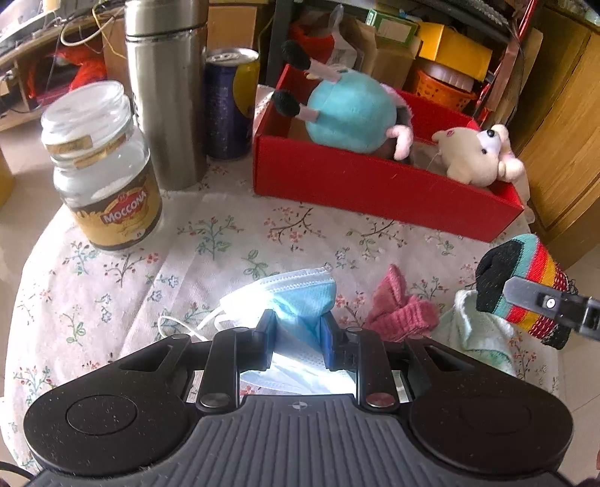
The white plush at (476, 157) sits 23 centimeters from the camera.
The real-world distance between the pale green cloth at (476, 333) and the red box at (375, 187) is approximately 16 centimeters.
The red box at (375, 187) appears at a camera distance of 24 centimeters.
The image puts the pale green cloth at (476, 333) at a depth of 20 centimeters.
Going straight from the blue can at (229, 109) to the steel flask at (169, 94) covers 7 centimeters.
The actual distance between the blue face mask at (300, 300) and the white plush at (476, 157) is close to 23 centimeters.
Looking at the blue face mask at (300, 300) and the blue can at (229, 109), what sits nearer the lens is the blue face mask.
